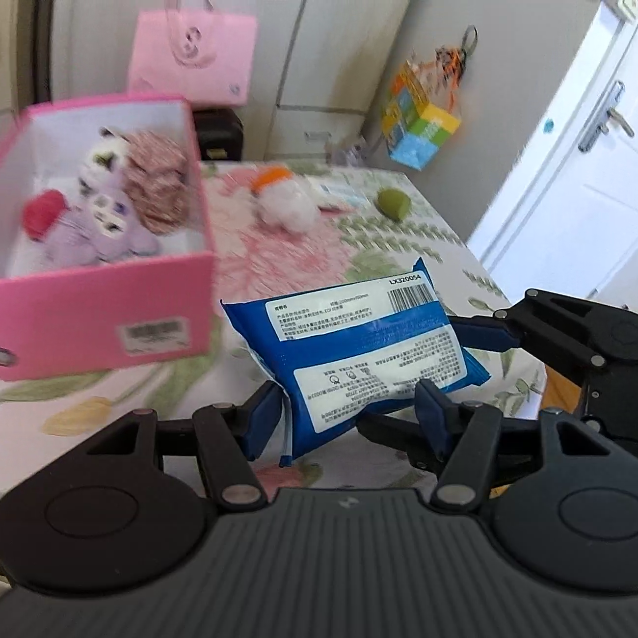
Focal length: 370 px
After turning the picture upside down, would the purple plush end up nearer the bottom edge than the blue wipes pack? Yes
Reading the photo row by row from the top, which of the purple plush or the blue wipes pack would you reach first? The purple plush
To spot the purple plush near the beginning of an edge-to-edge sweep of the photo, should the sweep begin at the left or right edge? Left
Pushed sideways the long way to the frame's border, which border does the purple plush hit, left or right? Right
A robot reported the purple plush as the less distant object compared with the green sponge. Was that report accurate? Yes
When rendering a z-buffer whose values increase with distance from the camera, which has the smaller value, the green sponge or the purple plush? The purple plush
